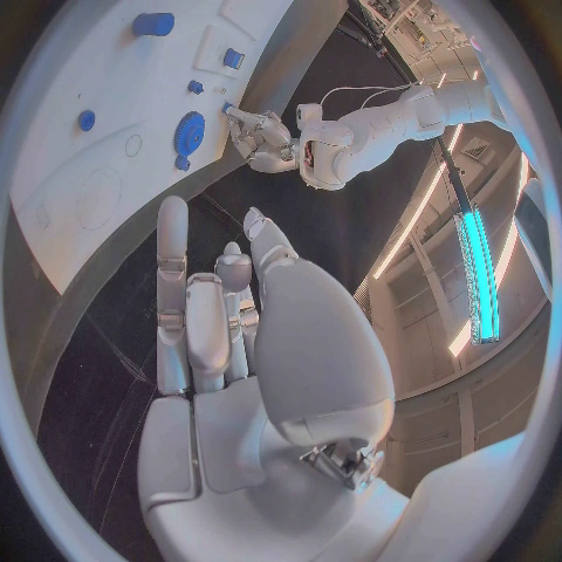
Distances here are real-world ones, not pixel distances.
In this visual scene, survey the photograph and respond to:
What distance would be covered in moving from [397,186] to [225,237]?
48.03 inches

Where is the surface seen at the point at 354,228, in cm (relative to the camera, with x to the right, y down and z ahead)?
(55.6, -29.6, 101.7)

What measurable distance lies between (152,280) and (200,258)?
260 millimetres

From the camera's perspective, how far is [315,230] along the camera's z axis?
1037 millimetres

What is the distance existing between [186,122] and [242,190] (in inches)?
32.11

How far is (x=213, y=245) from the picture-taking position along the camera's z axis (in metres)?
0.826

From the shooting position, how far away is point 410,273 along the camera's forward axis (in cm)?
222.2

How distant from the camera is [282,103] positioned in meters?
0.454

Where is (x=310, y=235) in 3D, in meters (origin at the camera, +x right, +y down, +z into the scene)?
(0.243, -0.250, 1.059)

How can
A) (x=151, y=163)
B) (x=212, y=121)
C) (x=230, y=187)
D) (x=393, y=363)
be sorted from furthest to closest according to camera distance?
(x=393, y=363) > (x=230, y=187) > (x=212, y=121) > (x=151, y=163)

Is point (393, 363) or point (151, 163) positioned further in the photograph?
point (393, 363)

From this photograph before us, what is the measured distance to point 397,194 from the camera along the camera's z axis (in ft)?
2.916

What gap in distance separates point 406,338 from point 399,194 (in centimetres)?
225.3

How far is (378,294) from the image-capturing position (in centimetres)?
204.5

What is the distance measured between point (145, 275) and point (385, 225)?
1.530m

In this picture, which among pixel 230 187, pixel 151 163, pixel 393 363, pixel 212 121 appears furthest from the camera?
pixel 393 363

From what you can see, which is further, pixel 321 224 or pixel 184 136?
pixel 321 224

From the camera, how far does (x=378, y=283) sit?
2.165m

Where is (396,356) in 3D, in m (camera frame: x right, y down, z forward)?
(1.791, 0.898, 1.842)

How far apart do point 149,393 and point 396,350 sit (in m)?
2.784

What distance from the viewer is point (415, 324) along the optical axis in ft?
6.748

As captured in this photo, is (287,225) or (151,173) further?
(287,225)

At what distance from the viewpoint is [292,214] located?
1.000 m
